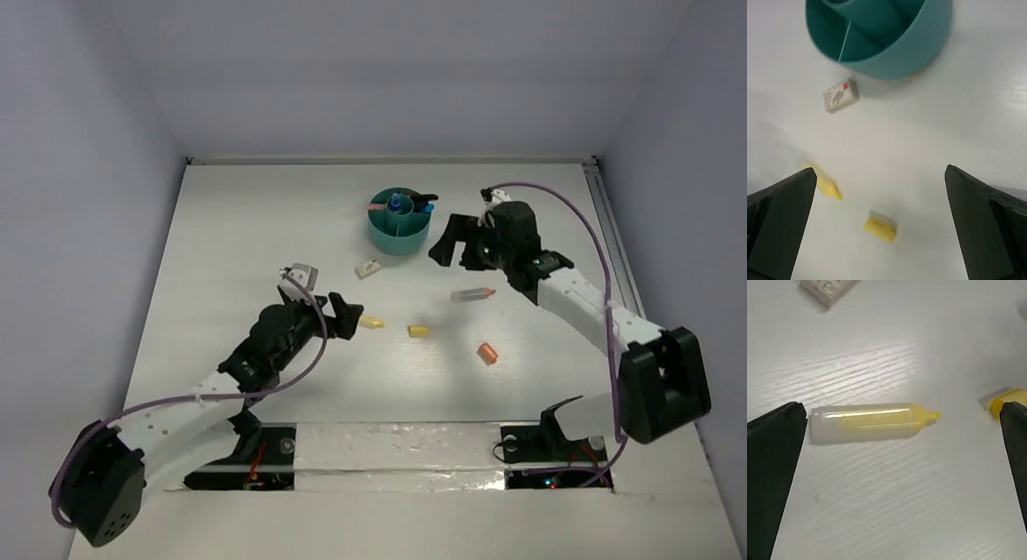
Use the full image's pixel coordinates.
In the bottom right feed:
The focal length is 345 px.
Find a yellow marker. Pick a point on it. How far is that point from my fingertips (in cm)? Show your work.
Where the fingertips would meet: at (901, 408), depth ~ 14.9 cm
Yellow marker: at (869, 421), depth ~ 25.3 cm
Ahead = object depth - fingertip depth = 25.3 - 14.9 = 10.4 cm
Right of the fingertips ~ -2.8 cm
Down from the fingertips ~ 2.1 cm
Straight-line distance = sqrt(ahead**2 + right**2 + down**2) = sqrt(10.4**2 + (-2.8)**2 + 2.1**2) = 11.0 cm
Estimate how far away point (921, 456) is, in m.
0.27
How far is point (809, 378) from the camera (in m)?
0.26
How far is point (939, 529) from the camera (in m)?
0.25
